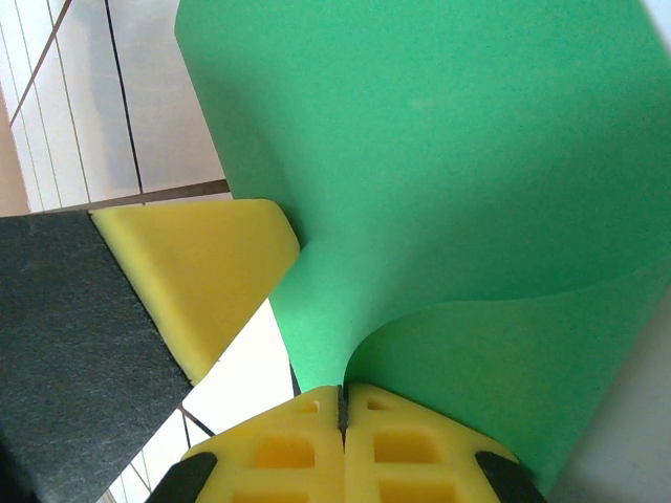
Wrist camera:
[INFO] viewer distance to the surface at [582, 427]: 5.8 centimetres
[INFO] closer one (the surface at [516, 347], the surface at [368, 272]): the surface at [516, 347]
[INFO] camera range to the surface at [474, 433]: 6.8 centimetres
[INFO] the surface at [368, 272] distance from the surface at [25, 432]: 6.6 centimetres
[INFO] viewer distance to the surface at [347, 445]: 6.5 centimetres
